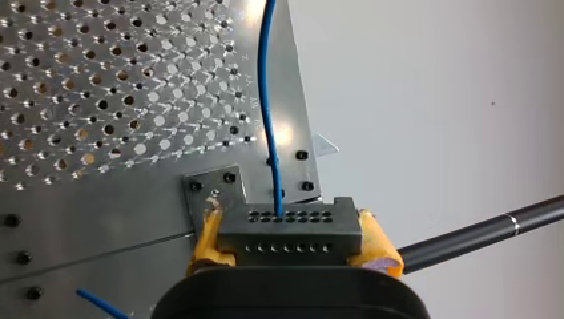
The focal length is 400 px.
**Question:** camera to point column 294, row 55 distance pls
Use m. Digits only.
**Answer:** 0.366

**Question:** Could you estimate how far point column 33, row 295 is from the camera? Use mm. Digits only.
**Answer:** 316

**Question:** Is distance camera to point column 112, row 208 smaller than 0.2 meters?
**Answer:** No

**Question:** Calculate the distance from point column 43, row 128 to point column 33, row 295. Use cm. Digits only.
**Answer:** 13.2

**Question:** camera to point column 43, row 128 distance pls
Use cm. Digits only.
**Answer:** 31.0

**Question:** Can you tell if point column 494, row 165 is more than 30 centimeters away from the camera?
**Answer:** Yes

